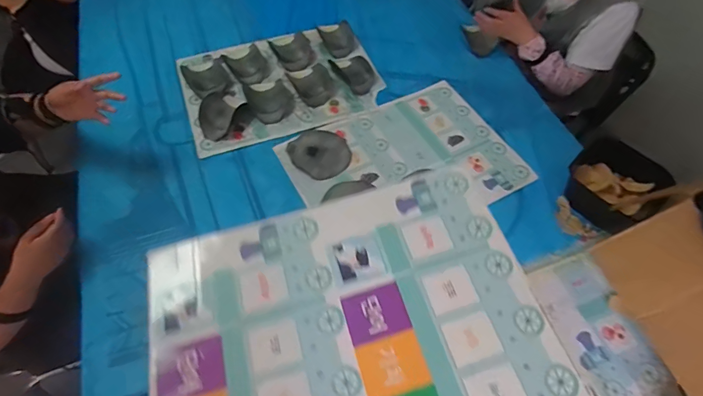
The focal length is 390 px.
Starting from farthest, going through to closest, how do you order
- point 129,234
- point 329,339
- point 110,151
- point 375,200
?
point 110,151 → point 129,234 → point 375,200 → point 329,339

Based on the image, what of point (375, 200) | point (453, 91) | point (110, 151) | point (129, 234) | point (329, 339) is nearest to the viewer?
point (329, 339)

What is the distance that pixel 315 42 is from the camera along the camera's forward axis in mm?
1232

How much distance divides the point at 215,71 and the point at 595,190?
104.9cm

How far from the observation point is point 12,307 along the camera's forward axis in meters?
0.764

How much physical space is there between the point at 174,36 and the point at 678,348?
4.970ft

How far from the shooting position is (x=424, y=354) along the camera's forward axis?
530mm

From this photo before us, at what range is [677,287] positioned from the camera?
62.0 centimetres

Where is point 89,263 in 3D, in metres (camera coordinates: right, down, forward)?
(-0.551, 0.138, 0.827)

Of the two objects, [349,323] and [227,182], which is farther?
[227,182]

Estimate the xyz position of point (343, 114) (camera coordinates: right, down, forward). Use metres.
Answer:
(-0.021, -0.229, 1.078)

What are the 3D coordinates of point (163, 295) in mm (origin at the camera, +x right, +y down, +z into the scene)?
(-278, 144, 580)

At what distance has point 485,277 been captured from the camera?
575 millimetres

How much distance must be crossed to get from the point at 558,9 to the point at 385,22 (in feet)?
1.889

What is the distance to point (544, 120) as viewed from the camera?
1.118m

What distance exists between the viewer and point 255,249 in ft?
2.055

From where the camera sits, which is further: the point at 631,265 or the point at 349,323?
the point at 631,265

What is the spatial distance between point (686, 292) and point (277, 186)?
78.0 centimetres

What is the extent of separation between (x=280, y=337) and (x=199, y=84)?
0.838m

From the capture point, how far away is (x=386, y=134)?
1043 mm

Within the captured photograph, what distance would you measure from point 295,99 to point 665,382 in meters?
1.039

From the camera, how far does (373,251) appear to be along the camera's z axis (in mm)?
615

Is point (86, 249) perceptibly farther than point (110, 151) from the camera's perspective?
No
